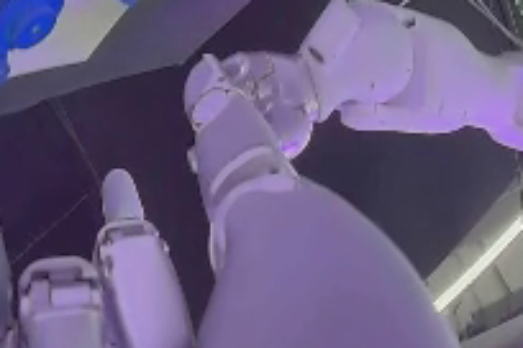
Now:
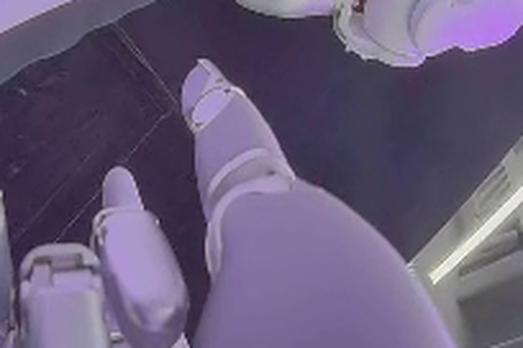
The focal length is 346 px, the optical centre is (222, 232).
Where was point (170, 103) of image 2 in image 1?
[94, 183]
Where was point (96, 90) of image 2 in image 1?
[13, 159]
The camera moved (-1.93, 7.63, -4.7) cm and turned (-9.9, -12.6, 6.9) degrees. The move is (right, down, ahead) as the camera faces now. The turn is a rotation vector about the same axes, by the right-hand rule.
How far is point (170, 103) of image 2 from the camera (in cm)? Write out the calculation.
In image 1: (94, 183)
Lens distortion: too large to triangulate
Depth ≈ 96.8 cm
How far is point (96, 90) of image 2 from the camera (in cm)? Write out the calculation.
In image 1: (13, 159)
Lens distortion: too large to triangulate
Depth ≈ 83.1 cm
